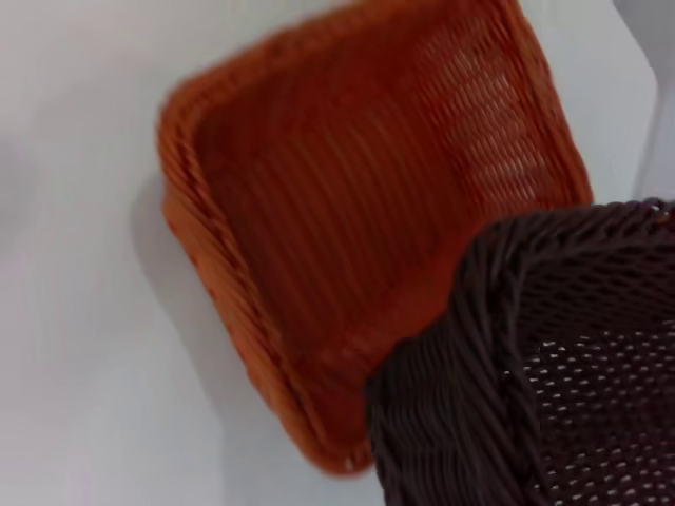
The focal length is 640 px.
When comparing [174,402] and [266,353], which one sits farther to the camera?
[174,402]

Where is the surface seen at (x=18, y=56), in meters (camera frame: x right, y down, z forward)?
(-0.162, -0.099, 0.320)

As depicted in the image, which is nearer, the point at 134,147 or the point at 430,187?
the point at 134,147

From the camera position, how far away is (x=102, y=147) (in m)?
0.341

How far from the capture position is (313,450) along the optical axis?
0.956 ft

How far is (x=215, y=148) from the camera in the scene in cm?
35.5

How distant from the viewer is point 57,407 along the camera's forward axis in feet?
1.030

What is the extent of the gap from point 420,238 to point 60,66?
263 millimetres

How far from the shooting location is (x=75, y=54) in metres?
0.338

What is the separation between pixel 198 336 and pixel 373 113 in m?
0.206

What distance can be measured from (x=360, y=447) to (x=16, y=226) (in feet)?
0.647

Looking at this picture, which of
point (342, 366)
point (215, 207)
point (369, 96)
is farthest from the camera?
point (369, 96)

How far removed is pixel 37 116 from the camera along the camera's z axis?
1.058 feet

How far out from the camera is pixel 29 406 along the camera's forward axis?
306 millimetres

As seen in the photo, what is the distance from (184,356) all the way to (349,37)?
7.94 inches

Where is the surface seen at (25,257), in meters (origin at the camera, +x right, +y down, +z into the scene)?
(-0.154, 0.002, 0.312)

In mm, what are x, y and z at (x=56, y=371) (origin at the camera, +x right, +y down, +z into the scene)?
(-141, 57, 315)

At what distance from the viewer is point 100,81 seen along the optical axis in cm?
34.5

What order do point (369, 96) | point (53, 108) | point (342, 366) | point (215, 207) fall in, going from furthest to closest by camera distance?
point (369, 96)
point (342, 366)
point (53, 108)
point (215, 207)

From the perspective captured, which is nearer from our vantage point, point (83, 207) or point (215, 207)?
point (215, 207)

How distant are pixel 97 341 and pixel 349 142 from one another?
21.2 cm

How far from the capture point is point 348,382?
382 millimetres

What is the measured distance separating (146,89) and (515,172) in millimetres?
280
